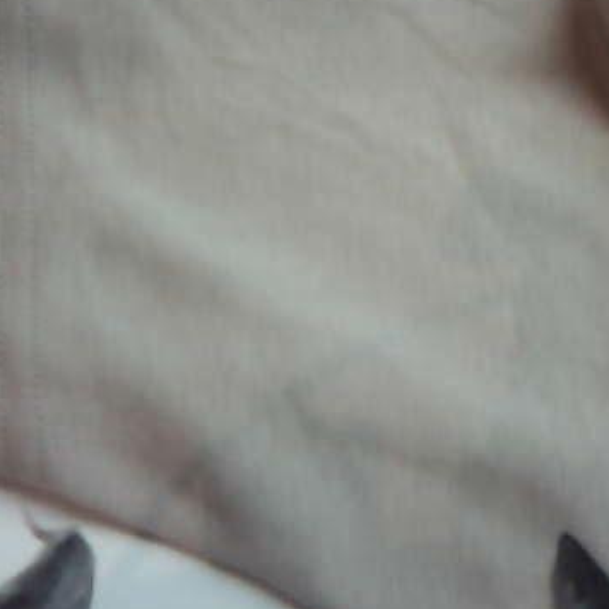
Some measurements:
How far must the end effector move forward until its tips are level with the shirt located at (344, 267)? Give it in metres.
0.100

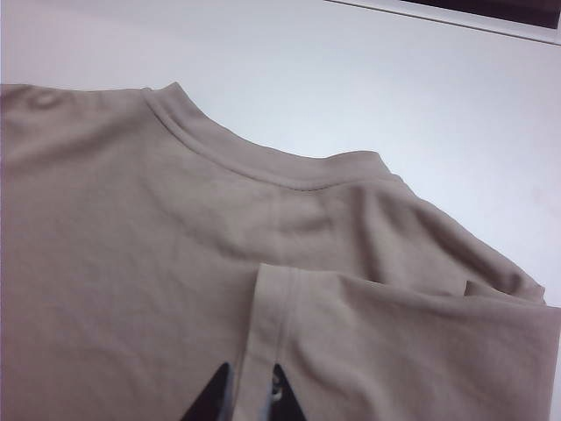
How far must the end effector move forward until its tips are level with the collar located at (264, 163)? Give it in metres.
0.202

